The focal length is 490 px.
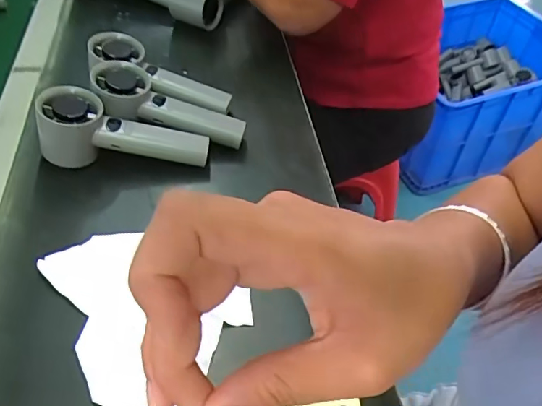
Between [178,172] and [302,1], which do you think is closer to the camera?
[178,172]

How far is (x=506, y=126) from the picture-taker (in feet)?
4.843

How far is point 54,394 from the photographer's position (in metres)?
0.323

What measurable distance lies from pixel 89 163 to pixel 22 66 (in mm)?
189

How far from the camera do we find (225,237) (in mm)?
138

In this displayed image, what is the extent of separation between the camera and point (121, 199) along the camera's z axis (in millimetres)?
453

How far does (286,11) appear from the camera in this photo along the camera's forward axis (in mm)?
609

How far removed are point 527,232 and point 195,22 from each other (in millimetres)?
510

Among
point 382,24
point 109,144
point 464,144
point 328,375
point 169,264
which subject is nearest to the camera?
point 169,264

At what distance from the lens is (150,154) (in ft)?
1.554

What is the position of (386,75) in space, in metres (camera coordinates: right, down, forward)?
(0.184, -0.204, 0.784)

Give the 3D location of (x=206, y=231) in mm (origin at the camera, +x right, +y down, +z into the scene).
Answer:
(-18, 8, 136)

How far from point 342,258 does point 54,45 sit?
0.554 meters

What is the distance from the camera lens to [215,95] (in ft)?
1.735

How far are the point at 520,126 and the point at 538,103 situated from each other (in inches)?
3.22

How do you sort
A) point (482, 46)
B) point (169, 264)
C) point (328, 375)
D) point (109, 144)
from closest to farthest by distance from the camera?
point (169, 264) < point (328, 375) < point (109, 144) < point (482, 46)

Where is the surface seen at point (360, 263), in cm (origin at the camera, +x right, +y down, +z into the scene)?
(2.7, 1.9, 15.0)

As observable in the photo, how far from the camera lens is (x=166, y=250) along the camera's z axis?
134 mm

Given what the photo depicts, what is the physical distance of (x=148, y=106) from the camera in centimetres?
48.7

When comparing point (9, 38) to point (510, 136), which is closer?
point (9, 38)

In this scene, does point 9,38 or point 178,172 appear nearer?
point 178,172

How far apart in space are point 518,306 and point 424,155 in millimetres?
1285

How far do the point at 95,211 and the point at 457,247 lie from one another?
0.332 m
